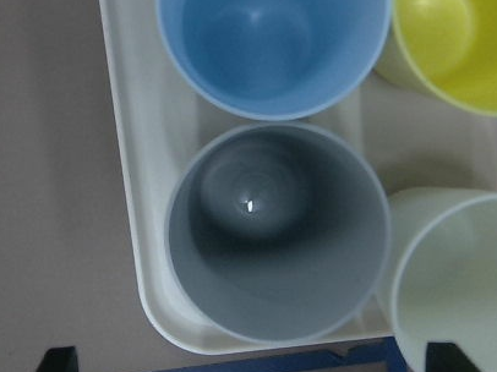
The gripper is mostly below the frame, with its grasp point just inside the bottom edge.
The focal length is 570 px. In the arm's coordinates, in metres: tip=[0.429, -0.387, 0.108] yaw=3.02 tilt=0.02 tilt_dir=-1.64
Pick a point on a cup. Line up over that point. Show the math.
Cup: pixel (279, 233)
Going straight down, the gripper lands at: (238, 300)
Error right in the picture ≈ 0.022 m
Error up in the picture ≈ 0.013 m
Picture right, in the arm's axes = (cos(yaw), sin(yaw)) = (cos(3.02), sin(3.02)) = (-0.993, 0.121)
Picture up, in the arm's axes = (-sin(yaw), cos(yaw)) = (-0.121, -0.993)
Move = error right × picture right + error up × picture up = 0.022 × (-0.993, 0.121) + 0.013 × (-0.121, -0.993) = (-0.023, -0.010) m
Target = tip + move = (0.429, -0.387) + (-0.023, -0.010) = (0.406, -0.397) m
Length of the move = √((-0.023)² + (-0.010)²) = 0.025 m
Lined up before the move (within 0.02 m)? 0.025 ≥ 0.02, so no
